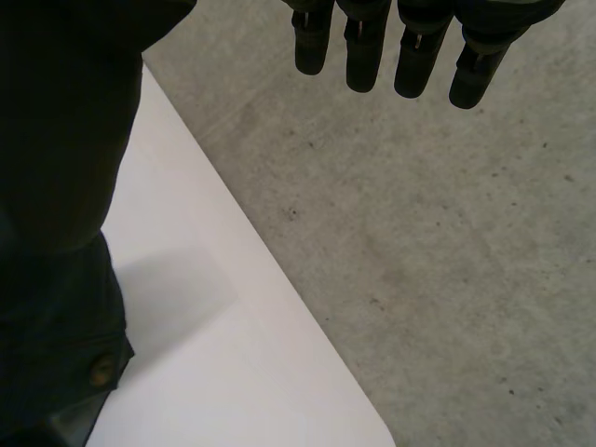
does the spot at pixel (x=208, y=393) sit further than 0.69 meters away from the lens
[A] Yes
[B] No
[B] No
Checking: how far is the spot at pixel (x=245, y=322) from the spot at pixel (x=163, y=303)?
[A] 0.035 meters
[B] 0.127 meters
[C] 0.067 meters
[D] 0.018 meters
[B] 0.127 meters
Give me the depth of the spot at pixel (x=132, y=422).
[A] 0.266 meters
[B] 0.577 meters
[A] 0.266 meters
